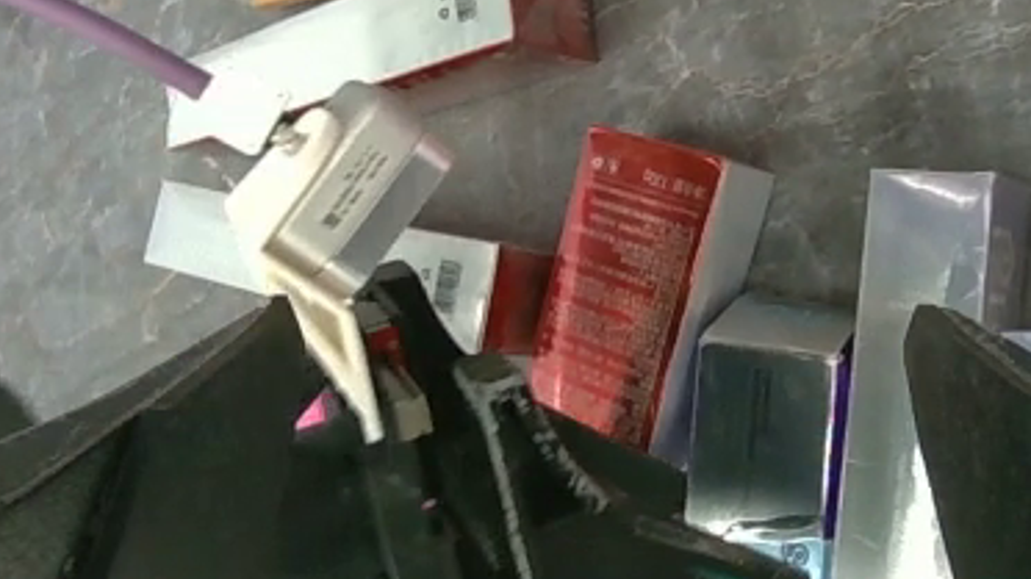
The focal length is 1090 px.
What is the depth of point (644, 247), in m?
0.361
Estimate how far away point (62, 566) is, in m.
0.085
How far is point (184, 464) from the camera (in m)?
0.108
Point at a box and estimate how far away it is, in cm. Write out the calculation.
Location: (666, 217)
Edges: (555, 265), (713, 315)
Size in pixels = √((713 - 555)² + (315 - 265)²) = 166 px
Physical size ≈ 5.8 cm
Depth = focal length × physical size / size in pixels = 1090 × 5.8 / 166 = 38.1 cm
